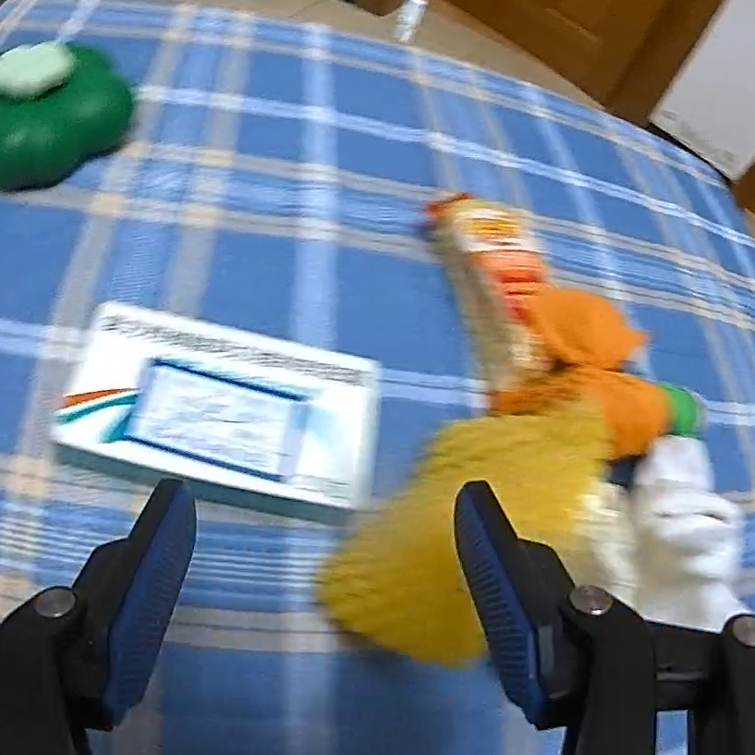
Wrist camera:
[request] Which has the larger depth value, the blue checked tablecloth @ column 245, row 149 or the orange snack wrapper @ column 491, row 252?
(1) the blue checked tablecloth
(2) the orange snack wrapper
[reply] (1)
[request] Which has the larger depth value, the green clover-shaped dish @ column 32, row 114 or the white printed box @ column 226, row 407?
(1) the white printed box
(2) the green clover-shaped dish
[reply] (2)
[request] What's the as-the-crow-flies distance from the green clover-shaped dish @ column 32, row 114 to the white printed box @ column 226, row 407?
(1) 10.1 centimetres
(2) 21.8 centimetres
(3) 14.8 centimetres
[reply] (3)
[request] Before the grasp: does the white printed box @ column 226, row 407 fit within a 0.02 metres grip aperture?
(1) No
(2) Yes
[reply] (1)
